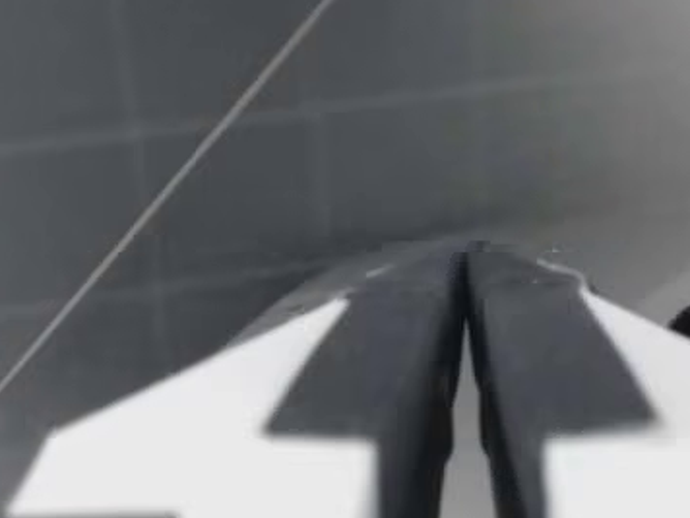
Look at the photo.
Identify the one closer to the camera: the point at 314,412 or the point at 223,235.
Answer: point at 314,412
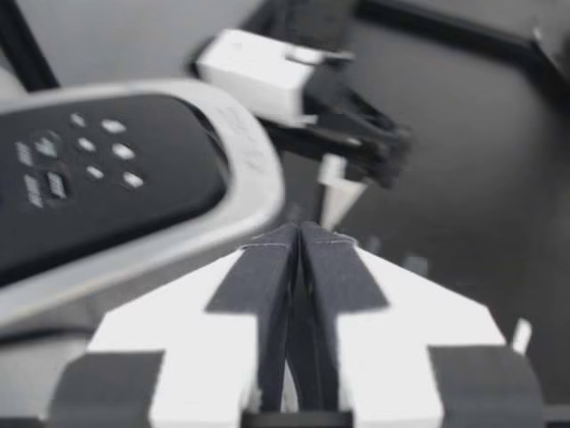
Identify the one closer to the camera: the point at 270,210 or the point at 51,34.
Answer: point at 270,210
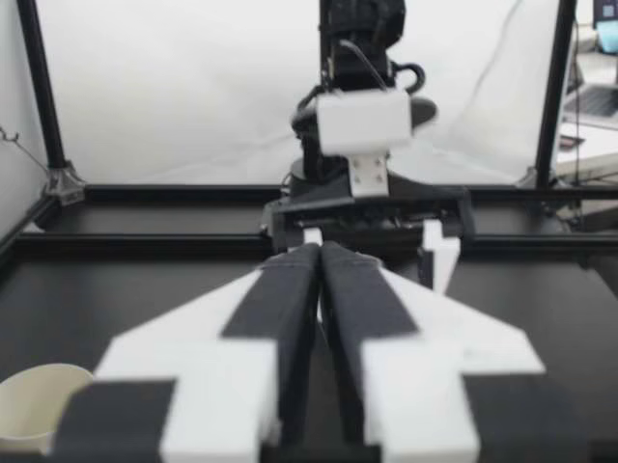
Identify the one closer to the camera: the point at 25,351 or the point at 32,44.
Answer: point at 25,351
